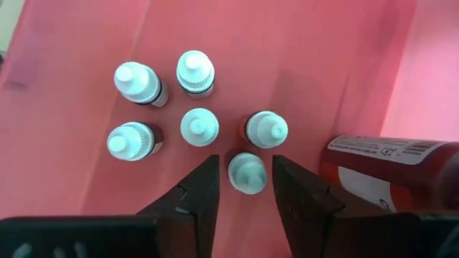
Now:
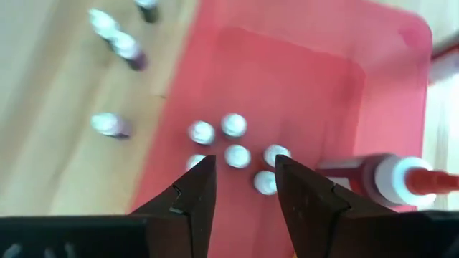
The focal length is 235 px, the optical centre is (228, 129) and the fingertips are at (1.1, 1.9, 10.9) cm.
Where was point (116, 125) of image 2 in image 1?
out of view
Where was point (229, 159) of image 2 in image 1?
[188, 131]
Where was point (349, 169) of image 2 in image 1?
[388, 162]
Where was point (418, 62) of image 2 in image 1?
out of view
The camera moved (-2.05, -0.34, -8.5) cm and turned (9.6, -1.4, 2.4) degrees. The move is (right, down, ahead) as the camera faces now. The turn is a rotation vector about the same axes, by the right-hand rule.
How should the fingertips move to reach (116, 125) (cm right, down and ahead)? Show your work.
Same point in image 1: out of view, so can't triangulate
Estimated depth ≈ 18.6 cm
Right of the camera = (x - centre x) * depth / focal length = (116 - 228) * 18.6 / 235 = -8.9 cm
Down from the camera = (y - centre y) * depth / focal length = (125 - 129) * 18.6 / 235 = -0.3 cm
Offset = (right, down, depth) - fingertips = (-8.9, -0.3, 18.6) - (1.1, 1.9, 10.9) = (-10.0, -2.2, 7.7) cm
Would the fingertips close on that exact spot? no
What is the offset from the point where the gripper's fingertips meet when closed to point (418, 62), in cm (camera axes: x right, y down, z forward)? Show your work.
Same point in image 1: out of view, so can't triangulate
Estimated depth ≈ 19.0 cm
Right of the camera ≈ 15.7 cm
Down from the camera ≈ -5.5 cm
Offset = (right, down, depth) - fingertips = (15.7, -5.5, 19.0) - (1.1, 1.9, 10.9) = (14.6, -7.4, 8.1) cm
Would the fingertips close on that exact spot? no
